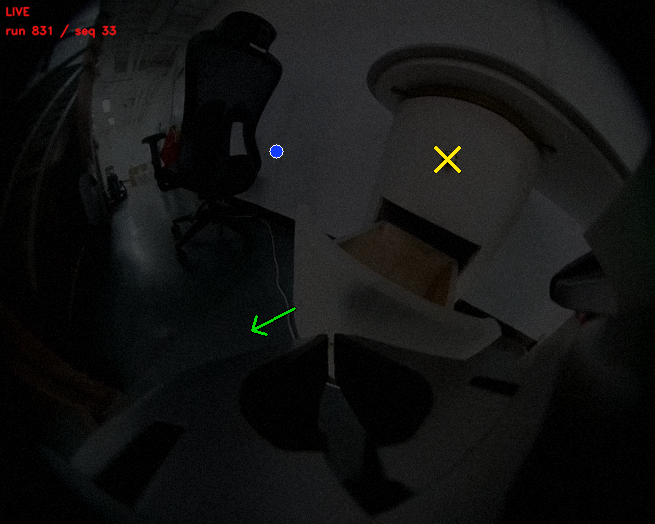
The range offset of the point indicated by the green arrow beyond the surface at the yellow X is 315mm.
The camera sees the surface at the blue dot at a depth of 819mm.
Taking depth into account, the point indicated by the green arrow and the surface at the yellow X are 687mm apart.
